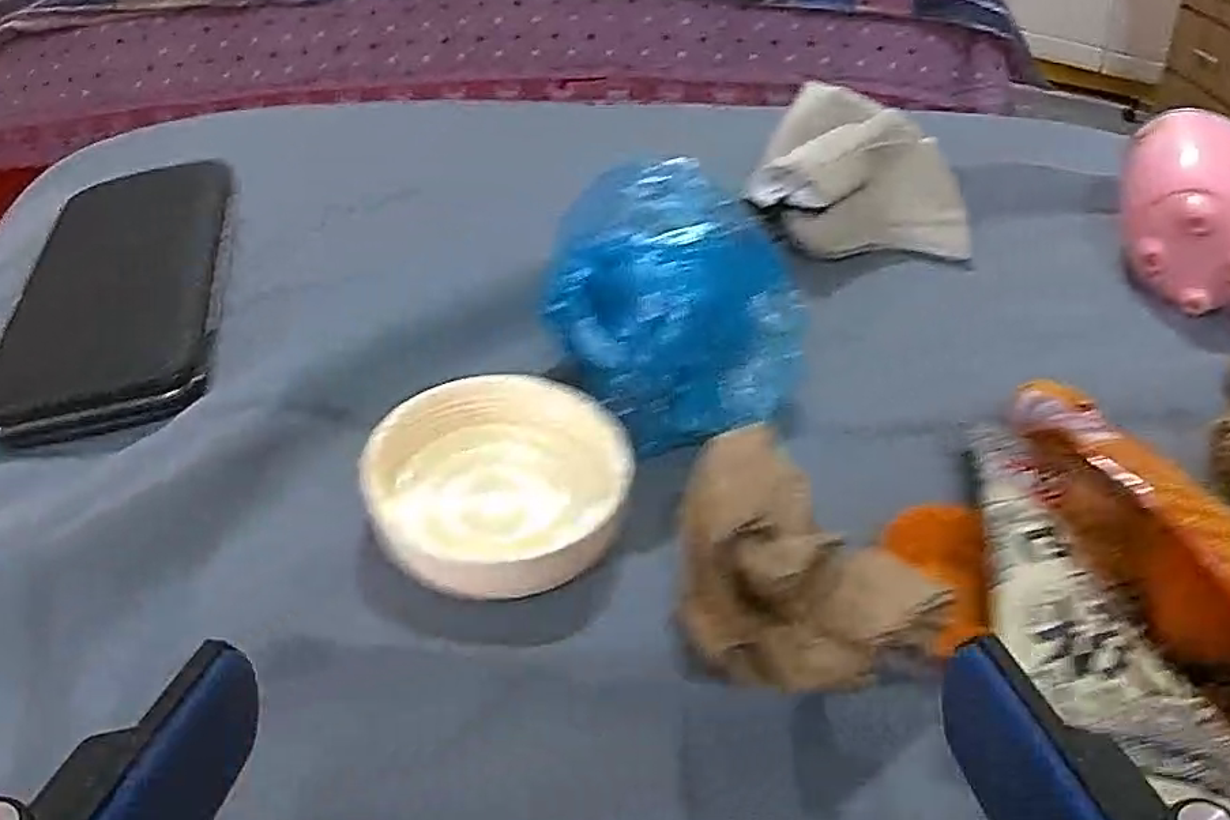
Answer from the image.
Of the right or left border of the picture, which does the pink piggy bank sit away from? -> Left
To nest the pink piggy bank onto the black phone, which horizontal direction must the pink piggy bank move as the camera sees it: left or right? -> Left
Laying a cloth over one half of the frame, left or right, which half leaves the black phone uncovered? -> Right
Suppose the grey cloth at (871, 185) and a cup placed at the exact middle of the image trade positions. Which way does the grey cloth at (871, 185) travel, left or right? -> Left
